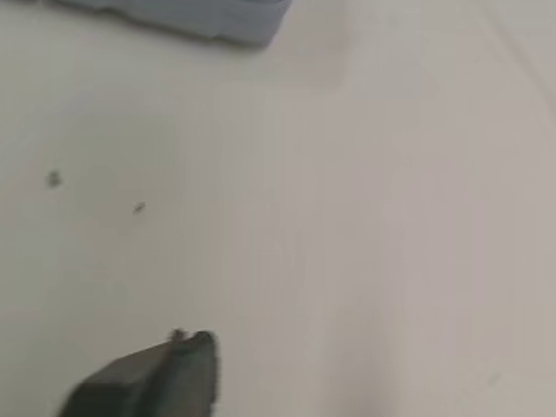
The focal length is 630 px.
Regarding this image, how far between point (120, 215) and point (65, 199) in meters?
0.014

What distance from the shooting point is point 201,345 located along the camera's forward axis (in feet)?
0.303

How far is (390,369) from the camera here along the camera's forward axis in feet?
0.537

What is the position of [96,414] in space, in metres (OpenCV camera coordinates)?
(-0.019, 0.022, 0.067)

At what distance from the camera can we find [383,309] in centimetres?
17.5

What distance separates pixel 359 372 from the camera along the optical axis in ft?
0.528

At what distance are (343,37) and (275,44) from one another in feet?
0.097

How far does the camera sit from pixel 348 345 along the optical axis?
165mm

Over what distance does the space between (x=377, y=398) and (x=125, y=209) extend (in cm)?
8.2

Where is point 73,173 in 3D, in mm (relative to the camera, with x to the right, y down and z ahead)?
(-53, -8, 173)

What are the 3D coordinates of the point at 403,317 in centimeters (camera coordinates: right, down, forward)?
(3.5, 3.1, 17.5)

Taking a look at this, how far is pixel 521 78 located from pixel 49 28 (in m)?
0.183

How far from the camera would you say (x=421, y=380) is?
163mm

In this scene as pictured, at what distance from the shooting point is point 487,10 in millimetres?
295

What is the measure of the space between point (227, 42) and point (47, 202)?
0.276 feet

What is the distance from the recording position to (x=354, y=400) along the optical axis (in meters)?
0.156

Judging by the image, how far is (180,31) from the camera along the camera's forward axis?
215mm
